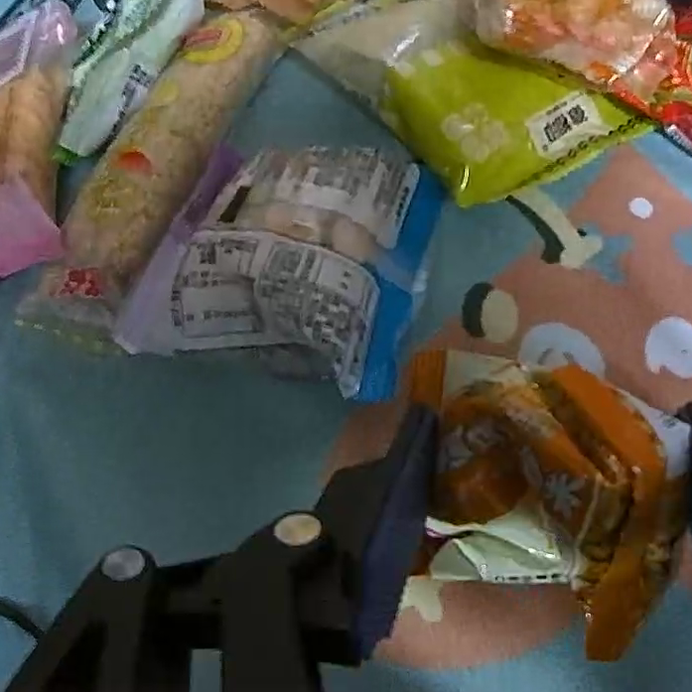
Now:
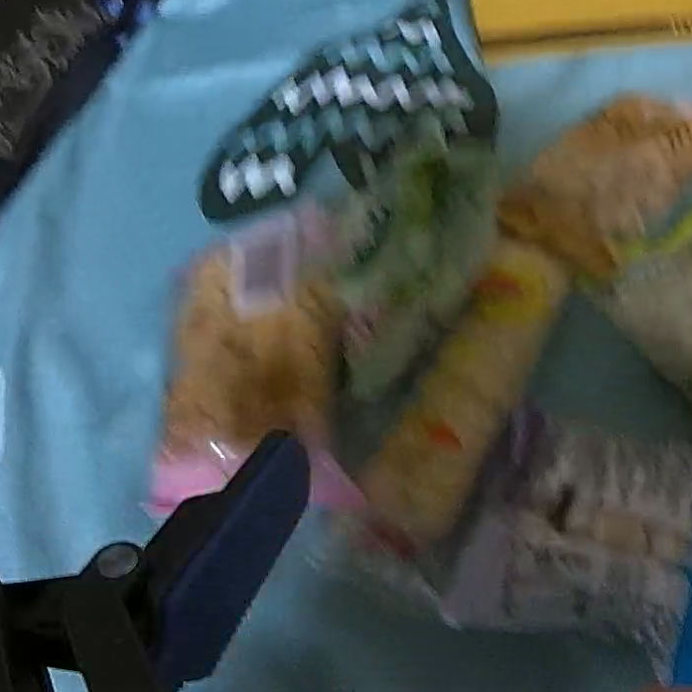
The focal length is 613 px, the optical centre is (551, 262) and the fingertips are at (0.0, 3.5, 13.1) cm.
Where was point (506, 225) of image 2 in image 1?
[224, 5]
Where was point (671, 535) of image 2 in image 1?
[351, 228]
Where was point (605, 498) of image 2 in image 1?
[276, 189]
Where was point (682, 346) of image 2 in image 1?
[368, 59]
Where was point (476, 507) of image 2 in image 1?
[162, 237]
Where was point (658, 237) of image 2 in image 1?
out of view
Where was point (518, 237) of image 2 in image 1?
[232, 9]
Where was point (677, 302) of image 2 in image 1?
[371, 33]
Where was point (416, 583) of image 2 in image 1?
[100, 317]
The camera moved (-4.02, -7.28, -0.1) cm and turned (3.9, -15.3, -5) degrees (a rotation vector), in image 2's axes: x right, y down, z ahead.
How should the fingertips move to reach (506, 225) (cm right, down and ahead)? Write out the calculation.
Same point in image 1: (224, 5)
Lens distortion: too large to triangulate
Depth ≈ 20.9 cm
Right of the camera = (x - centre x) · depth / focal length = (506 - 551) · 20.9 / 613 = -1.5 cm
Down from the camera = (y - centre y) · depth / focal length = (225 - 262) · 20.9 / 613 = -1.3 cm
Offset = (right, down, depth) - fingertips = (-1.5, -1.3, 20.9) - (0.0, 3.5, 13.1) = (-1.5, -4.8, 7.8) cm
Would closing now pinch that exact spot? no
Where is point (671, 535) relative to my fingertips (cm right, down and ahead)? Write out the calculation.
Same point in image 1: (351, 228)
Lens distortion: too large to triangulate
Depth ≈ 14.8 cm
Right of the camera ≈ 3.2 cm
Down from the camera ≈ 7.2 cm
Offset = (right, down, depth) - fingertips = (3.2, 7.2, 14.8) - (0.0, 3.5, 13.1) = (3.2, 3.7, 1.7) cm
Would closing now pinch that exact spot? no
